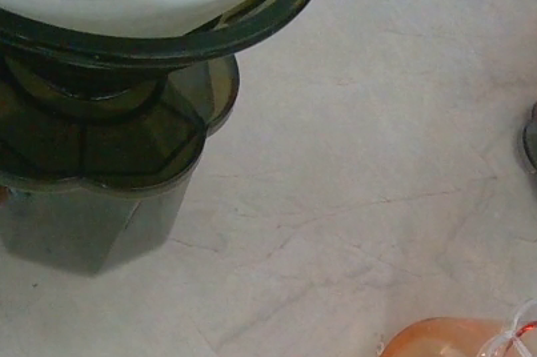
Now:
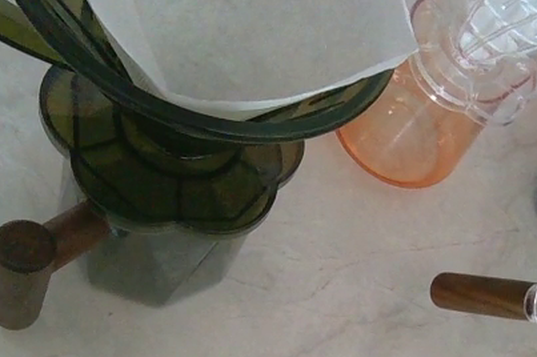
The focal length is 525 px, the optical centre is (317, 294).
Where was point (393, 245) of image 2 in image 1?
[359, 198]
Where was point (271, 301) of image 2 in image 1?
[222, 264]
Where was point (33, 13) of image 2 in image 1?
out of view
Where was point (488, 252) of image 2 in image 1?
[464, 203]
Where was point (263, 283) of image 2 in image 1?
[212, 244]
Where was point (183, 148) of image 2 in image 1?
[82, 86]
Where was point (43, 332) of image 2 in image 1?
out of view
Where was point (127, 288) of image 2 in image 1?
[54, 255]
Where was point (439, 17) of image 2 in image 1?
out of view
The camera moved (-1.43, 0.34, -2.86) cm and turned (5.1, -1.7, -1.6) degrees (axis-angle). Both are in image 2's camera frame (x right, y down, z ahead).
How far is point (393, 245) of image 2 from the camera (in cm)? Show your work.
Match in image 1: (359, 198)
Lens distortion: small
With the camera's turn undone = (359, 198) rotated by (-5.1, 1.7, 1.6) degrees = (376, 247)
Shift in x = 376 - 393 = -17 px
Pixels from centre = 376 - 317 = 59 px
Depth = (focal length × move right - pixels from centre × move ahead) / shift = (525 × (-1.43) - 59 × (-2.86)) / (-17) = (-750.75 - (-168.74)) / (-17) = -582.01 / (-17) = 34.2 cm
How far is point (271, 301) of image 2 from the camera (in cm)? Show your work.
Match in image 1: (222, 264)
Lens distortion: small
With the camera's turn undone = (222, 264) rotated by (-5.1, 1.7, 1.6) degrees = (238, 308)
Shift in x = 238 - 271 = -33 px
Pixels from centre = 238 - 317 = -79 px
Depth = (focal length × move right - pixels from centre × move ahead) / shift = (525 × (-1.43) - (-79) × (-2.86)) / (-33) = (-750.75 - 225.94) / (-33) = -976.69 / (-33) = 29.6 cm
